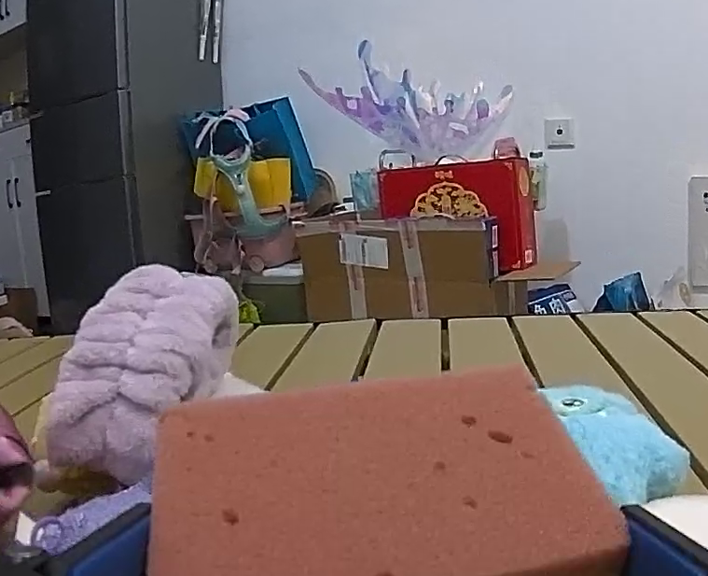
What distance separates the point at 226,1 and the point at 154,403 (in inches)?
98.45

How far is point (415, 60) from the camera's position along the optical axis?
7.000ft

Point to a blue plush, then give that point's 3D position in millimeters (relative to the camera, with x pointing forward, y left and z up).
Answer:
[612,439], at (237, -94, -55)

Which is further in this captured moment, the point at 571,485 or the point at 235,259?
the point at 235,259

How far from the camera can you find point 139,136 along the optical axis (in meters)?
2.134

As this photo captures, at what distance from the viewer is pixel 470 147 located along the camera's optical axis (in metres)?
2.050

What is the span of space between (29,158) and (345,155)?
144.3 centimetres

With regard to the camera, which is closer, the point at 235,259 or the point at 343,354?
the point at 343,354

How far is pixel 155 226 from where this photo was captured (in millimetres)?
2197

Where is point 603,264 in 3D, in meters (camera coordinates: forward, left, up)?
(1.944, -0.727, 0.076)

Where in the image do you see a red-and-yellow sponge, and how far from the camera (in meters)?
(378, 514), 0.115 meters

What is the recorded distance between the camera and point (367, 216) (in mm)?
1810

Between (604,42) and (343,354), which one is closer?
(343,354)

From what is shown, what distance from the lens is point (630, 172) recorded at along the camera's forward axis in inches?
73.68

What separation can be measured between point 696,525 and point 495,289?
4.600ft

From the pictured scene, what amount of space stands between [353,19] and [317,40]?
0.148 meters

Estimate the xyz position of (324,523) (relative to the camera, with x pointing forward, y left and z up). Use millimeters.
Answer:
(114, 5, -40)

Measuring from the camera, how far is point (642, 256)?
1887 mm

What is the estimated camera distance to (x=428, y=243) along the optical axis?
5.121 ft
